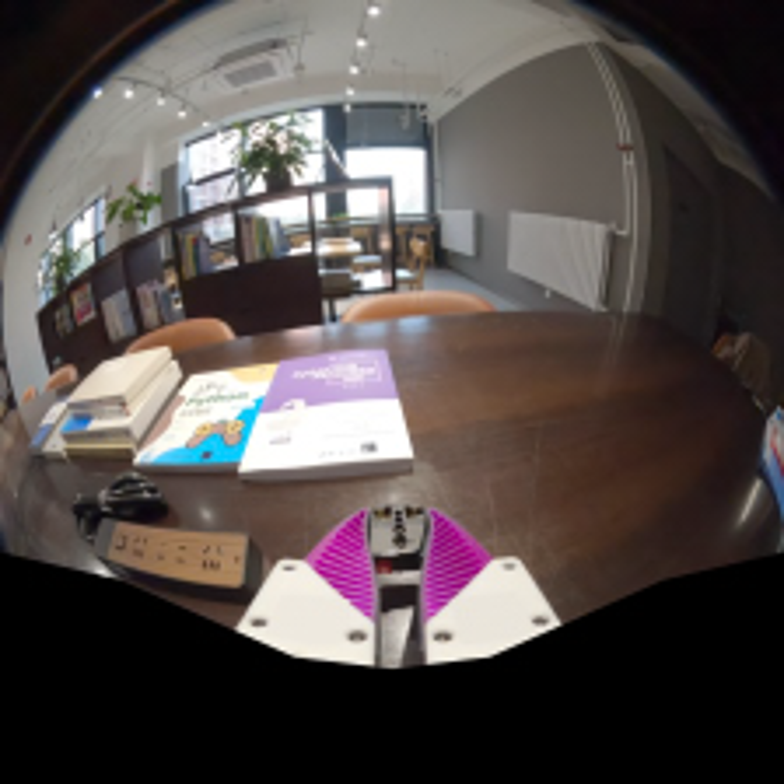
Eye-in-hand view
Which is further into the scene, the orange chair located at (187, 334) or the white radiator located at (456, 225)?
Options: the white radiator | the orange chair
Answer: the white radiator
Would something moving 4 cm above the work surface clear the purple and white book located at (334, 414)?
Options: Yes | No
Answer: Yes
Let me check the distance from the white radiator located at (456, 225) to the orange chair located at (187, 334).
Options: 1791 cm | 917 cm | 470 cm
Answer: 470 cm
